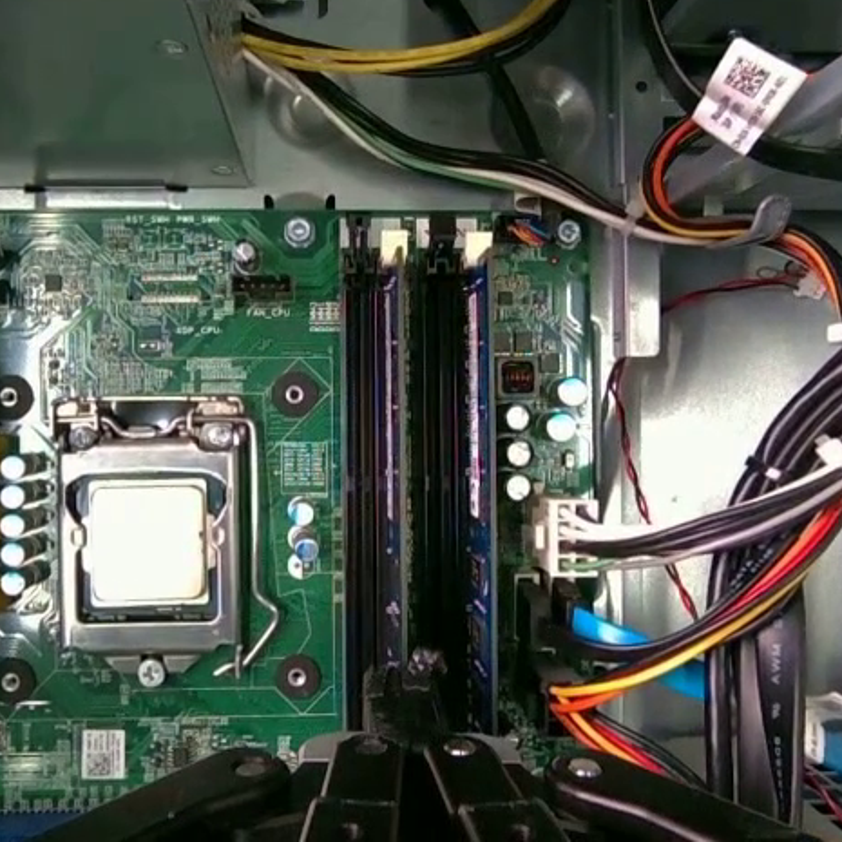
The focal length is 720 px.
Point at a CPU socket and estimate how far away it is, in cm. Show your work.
Position in the image: (149, 542)
Endpoints: (156, 399), (156, 656)
Apparent size = 656 − 399 = 257 px
Real size ≈ 6.7 cm
Depth = focal length × real size ÷ apparent size = 720 × 6.7 ÷ 257 = 18.8 cm
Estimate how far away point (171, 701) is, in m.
0.189
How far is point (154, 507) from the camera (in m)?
0.184
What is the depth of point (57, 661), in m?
0.188
